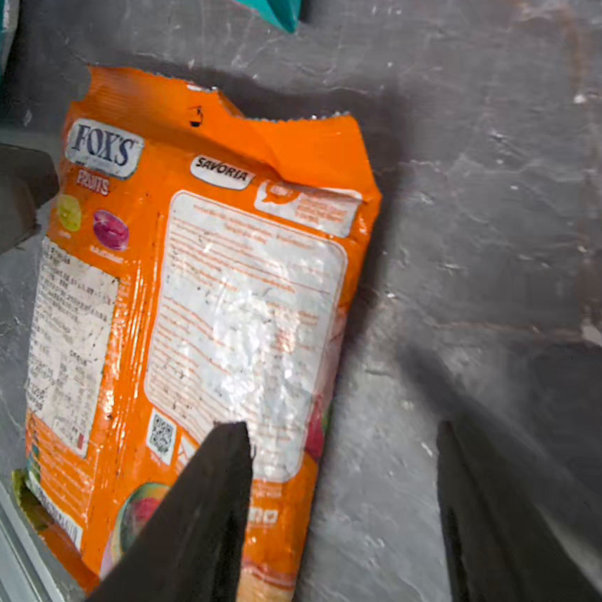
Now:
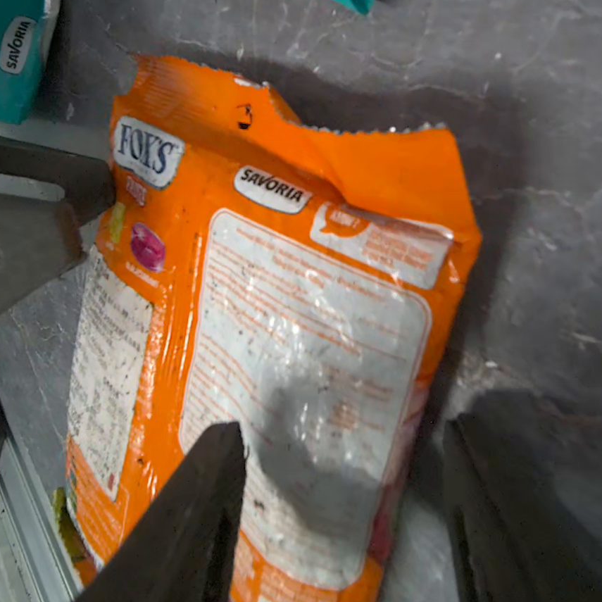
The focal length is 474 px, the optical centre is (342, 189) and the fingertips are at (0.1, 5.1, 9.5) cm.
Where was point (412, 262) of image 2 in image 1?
[332, 218]
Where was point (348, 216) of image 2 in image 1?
[284, 189]
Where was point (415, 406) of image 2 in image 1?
[337, 329]
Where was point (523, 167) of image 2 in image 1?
[409, 146]
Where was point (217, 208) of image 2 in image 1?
[176, 190]
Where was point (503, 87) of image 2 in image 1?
[393, 88]
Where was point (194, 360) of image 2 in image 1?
[157, 319]
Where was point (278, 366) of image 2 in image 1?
[231, 309]
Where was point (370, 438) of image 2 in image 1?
[303, 357]
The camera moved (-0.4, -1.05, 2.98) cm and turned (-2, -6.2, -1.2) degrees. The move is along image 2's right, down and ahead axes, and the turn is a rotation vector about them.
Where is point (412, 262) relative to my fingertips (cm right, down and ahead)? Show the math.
In image 1: (332, 218)
Lens distortion: small
Corrected for the turn = (332, 218) rotated by (2, 6.2, 1.2) degrees = (383, 202)
Parallax in y = 202 - 262 = -60 px
Pixels from centre = 202 - 189 = 13 px
Depth = (focal length * move down - pixels from centre * move ahead) / parallax = (474 * (-1.05) - 13 * 2.98) / (-60) = (-497.7 - 38.74) / (-60) = -536.44 / (-60) = 8.9 cm
Right of the camera = (x - centre x) * depth / focal length = (412 - 342) * 8.9 / 474 = 1.3 cm
Down from the camera = (y - centre y) * depth / focal length = (262 - 189) * 8.9 / 474 = 1.4 cm
Offset = (right, down, depth) - fingertips = (1.3, 1.4, 8.9) - (0.1, 5.1, 9.5) = (1.2, -3.7, -0.6) cm
Between the fingers? no
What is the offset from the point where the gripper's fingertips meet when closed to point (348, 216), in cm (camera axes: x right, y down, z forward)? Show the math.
In image 1: (284, 189)
Lens distortion: small
Corrected for the turn = (284, 189) rotated by (2, 6.2, 1.2) degrees = (336, 172)
Parallax in y = 172 - 216 = -44 px
Pixels from centre = 172 - 189 = -17 px
Depth = (focal length * move down - pixels from centre * move ahead) / parallax = (474 * (-1.05) - (-17) * 2.98) / (-44) = (-497.7 - (-50.66)) / (-44) = -447.04 / (-44) = 10.2 cm
Right of the camera = (x - centre x) * depth / focal length = (348 - 342) * 10.2 / 474 = 0.1 cm
Down from the camera = (y - centre y) * depth / focal length = (216 - 189) * 10.2 / 474 = 0.6 cm
Offset = (right, down, depth) - fingertips = (0.1, 0.6, 10.2) - (0.1, 5.1, 9.5) = (0.0, -4.5, 0.7) cm
Between the fingers? no
